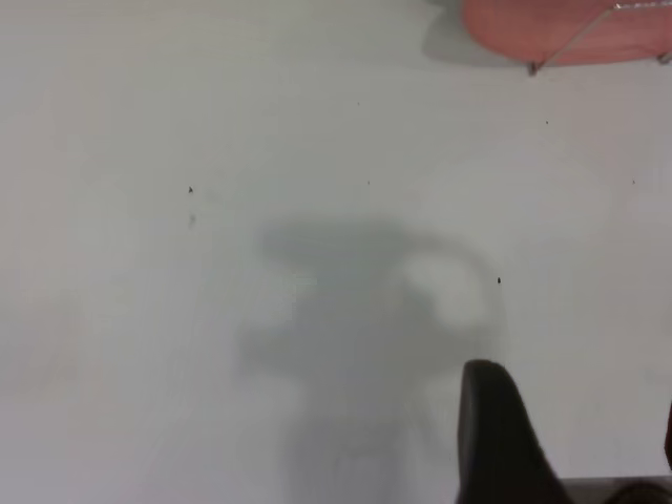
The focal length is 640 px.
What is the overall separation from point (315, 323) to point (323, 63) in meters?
0.153

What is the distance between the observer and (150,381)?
0.382 meters

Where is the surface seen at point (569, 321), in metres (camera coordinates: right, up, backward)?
(0.123, -0.034, -0.353)

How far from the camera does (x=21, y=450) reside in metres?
0.391

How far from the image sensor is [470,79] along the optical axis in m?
0.369

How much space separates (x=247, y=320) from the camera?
0.377 meters

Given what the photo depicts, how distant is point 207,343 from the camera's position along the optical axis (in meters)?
0.379

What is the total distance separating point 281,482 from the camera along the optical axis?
367 mm

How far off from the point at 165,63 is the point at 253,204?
102mm

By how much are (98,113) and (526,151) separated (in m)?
0.256

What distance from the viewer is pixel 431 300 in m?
0.363

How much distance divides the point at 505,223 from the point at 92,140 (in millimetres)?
251

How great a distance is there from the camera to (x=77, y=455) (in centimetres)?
38.5

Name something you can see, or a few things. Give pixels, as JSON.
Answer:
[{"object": "rack wire", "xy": [572, 43]}]

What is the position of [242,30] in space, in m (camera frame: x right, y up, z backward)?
(-0.061, 0.137, -0.386)
